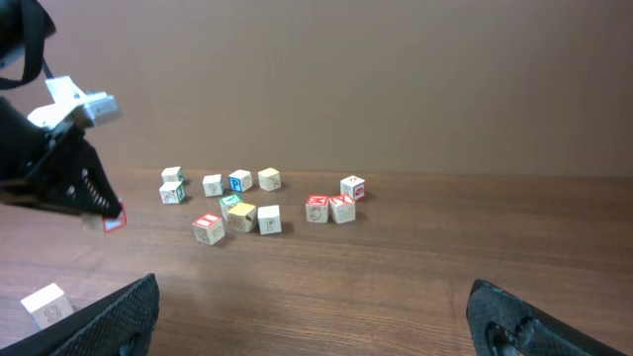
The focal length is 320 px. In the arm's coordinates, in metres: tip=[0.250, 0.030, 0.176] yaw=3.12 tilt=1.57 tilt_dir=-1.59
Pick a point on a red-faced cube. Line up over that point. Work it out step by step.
Red-faced cube: at (208, 223)
Spot straight below the gripper: below the image
Gap right in the image ≈ -0.157 m
Gap up in the image ≈ 0.302 m
Image right, in the arm's axes = (cos(yaw), sin(yaw)) = (cos(3.12), sin(3.12)) = (-1.000, 0.022)
Image up, in the arm's axes = (-sin(yaw), cos(yaw)) = (-0.022, -1.000)
Move = gap right × image right + gap up × image up = -0.157 × (-1.000, 0.022) + 0.302 × (-0.022, -1.000) = (0.150, -0.305) m
New position = tip + move = (0.250, 0.030) + (0.150, -0.305) = (0.400, -0.275) m
Length of the move = √(0.150² + (-0.305)²) = 0.340 m
Lined up already (within 0.02 m)? 0.340 ≥ 0.02, so no
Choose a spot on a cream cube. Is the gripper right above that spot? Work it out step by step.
Cream cube: at (46, 305)
Spot straight below the gripper: below the image
Gap right in the image ≈ -0.282 m
Gap up in the image ≈ 0.166 m
Image right, in the arm's axes = (cos(yaw), sin(yaw)) = (cos(3.12), sin(3.12)) = (-1.000, 0.022)
Image up, in the arm's axes = (-sin(yaw), cos(yaw)) = (-0.022, -1.000)
Move = gap right × image right + gap up × image up = -0.282 × (-1.000, 0.022) + 0.166 × (-0.022, -1.000) = (0.278, -0.172) m
New position = tip + move = (0.250, 0.030) + (0.278, -0.172) = (0.528, -0.142) m
Length of the move = √(0.278² + (-0.172)²) = 0.327 m
Lined up (within 0.02 m)? 0.327 ≥ 0.02, so no
